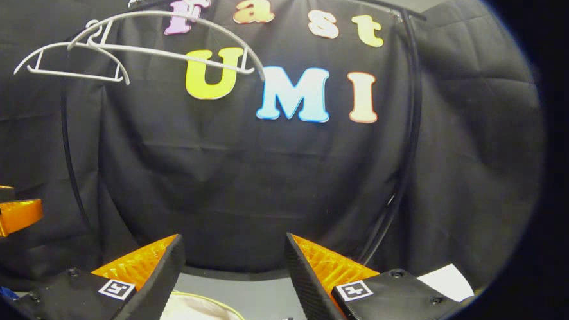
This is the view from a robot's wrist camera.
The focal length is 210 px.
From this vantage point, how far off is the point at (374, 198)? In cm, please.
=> 106.3
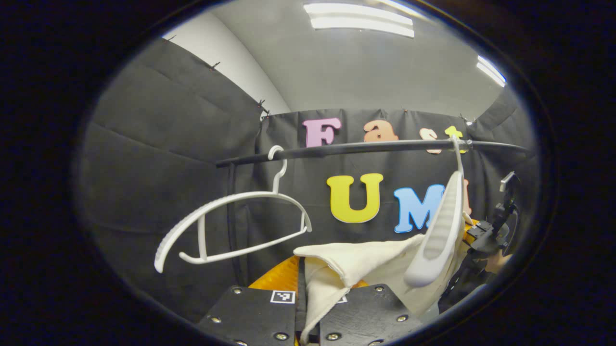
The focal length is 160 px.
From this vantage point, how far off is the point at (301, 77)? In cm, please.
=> 191.1
